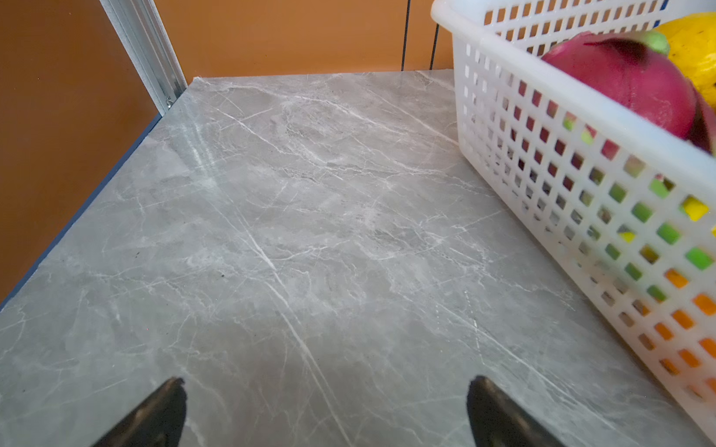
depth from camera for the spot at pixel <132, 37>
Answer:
13.5 inches
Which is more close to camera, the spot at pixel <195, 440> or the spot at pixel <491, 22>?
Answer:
the spot at pixel <195, 440>
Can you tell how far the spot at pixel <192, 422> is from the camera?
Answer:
5.5 inches
